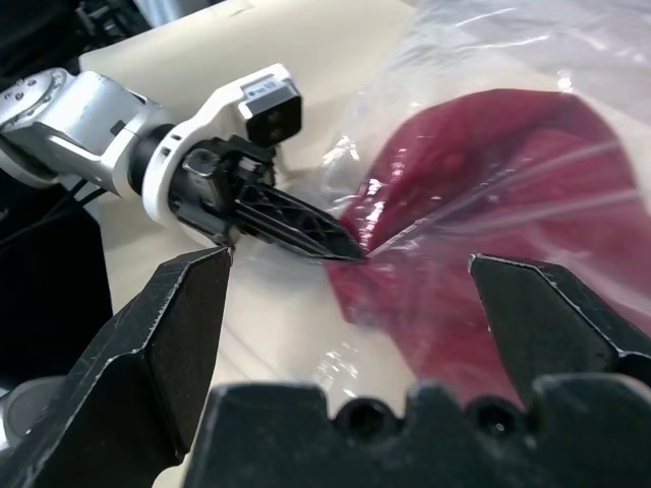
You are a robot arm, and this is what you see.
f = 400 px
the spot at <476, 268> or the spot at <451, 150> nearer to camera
The spot at <476, 268>

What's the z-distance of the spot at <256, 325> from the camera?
Around 230 mm

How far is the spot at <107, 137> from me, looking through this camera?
Around 217 mm

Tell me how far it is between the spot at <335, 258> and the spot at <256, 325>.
Around 66 mm

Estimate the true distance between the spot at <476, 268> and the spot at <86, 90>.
Around 221 mm

